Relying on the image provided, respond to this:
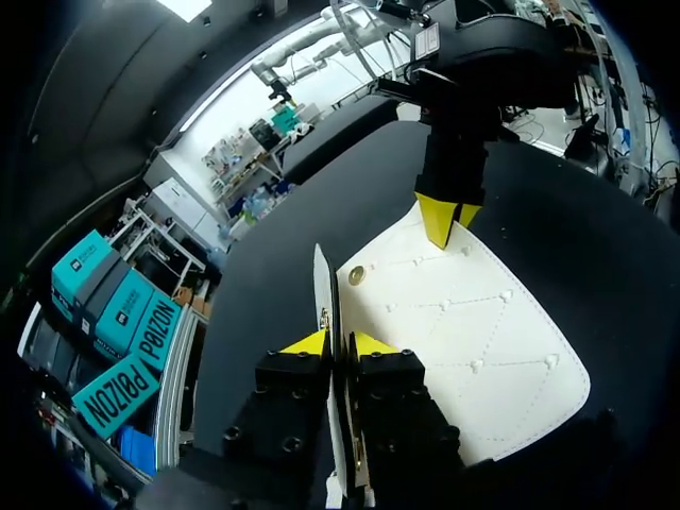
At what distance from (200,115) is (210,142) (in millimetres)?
706

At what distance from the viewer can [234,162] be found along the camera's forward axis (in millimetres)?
4079

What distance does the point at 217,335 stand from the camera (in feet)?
1.336

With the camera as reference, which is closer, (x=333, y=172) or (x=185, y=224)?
(x=333, y=172)

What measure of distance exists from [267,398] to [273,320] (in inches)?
10.61

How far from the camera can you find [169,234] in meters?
2.996

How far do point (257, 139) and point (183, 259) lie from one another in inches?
102.75

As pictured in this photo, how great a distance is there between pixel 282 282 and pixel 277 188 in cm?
399.0

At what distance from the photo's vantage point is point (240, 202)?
418.4 cm

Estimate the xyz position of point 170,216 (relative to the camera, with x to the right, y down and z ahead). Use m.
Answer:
(-2.919, -0.639, 3.046)

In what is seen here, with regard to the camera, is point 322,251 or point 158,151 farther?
point 158,151

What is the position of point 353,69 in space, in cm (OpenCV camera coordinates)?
(26.5, -358.7, 331.1)

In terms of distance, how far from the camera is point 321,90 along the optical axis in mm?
3612

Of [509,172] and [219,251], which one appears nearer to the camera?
[509,172]

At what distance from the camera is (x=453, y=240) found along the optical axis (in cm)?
15.3

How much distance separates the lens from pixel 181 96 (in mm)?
2820

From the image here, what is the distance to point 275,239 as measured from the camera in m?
0.524

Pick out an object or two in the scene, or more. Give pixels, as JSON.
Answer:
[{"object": "brass snap", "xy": [356, 274]}]
